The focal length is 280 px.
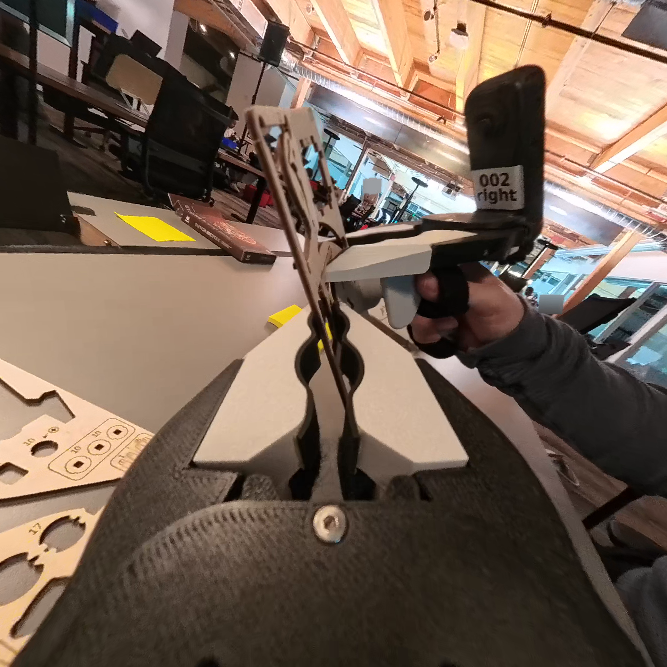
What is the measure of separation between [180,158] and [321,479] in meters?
2.305

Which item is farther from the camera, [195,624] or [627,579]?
[627,579]

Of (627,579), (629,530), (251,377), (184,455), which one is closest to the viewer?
(184,455)

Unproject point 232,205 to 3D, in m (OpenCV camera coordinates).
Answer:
(-1.563, -1.970, 4.319)

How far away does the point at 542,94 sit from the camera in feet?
0.546

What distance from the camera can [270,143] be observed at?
0.091 m

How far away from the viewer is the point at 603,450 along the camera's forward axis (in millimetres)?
251

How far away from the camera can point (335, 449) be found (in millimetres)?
224

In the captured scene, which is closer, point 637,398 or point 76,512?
point 76,512

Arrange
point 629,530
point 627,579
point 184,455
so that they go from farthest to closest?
point 629,530, point 627,579, point 184,455

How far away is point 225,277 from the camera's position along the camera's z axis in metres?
0.401

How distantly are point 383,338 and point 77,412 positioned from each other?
172 millimetres

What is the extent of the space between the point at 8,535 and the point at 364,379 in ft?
0.486

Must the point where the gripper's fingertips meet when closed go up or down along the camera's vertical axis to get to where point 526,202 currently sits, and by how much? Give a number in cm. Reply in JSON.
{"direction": "up", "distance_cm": 7.7}

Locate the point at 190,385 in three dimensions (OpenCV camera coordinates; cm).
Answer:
(-10.7, 3.9, 21.0)

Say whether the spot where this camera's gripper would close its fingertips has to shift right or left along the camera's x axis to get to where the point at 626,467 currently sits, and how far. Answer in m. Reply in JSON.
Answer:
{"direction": "right", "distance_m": 0.266}

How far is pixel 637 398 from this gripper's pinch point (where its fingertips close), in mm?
285

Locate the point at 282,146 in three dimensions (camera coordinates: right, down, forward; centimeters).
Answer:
(-1.8, -6.6, 9.9)

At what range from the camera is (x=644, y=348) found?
4930 mm

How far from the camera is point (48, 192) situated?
327mm

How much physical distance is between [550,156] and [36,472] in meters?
6.677

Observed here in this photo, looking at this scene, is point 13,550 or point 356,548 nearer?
point 356,548

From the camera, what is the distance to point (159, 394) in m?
0.191

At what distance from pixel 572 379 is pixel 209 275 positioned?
40.9cm

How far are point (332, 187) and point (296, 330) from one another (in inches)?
3.51

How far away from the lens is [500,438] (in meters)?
0.070

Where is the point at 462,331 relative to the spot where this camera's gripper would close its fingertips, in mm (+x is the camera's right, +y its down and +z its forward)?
(104, 13, 74)
